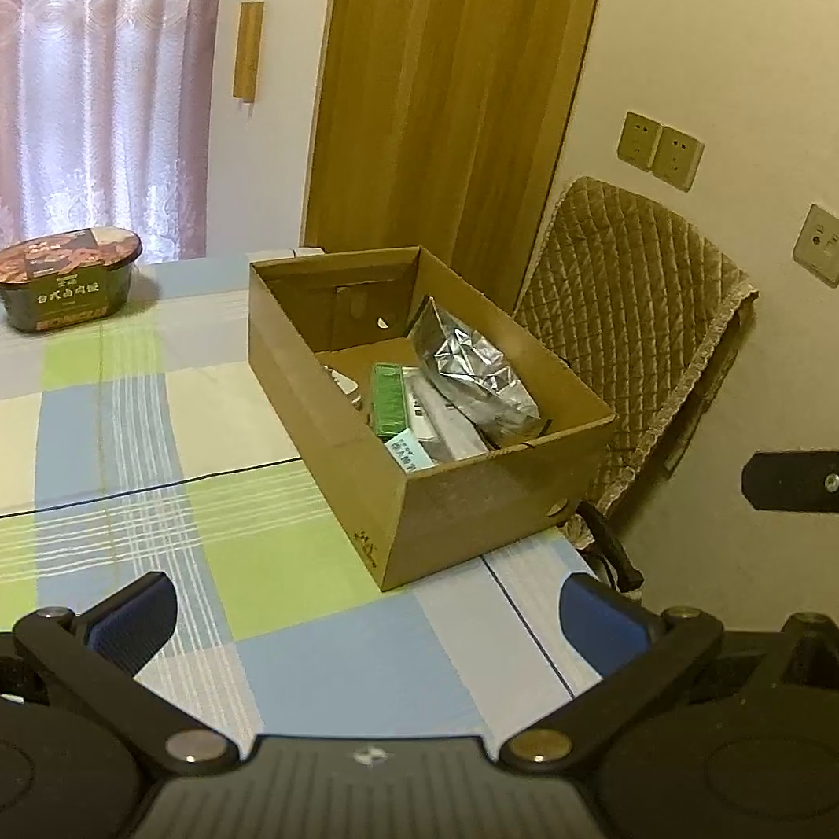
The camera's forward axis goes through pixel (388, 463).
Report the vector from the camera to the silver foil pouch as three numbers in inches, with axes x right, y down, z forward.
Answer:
(3.5, -2.7, 22.1)
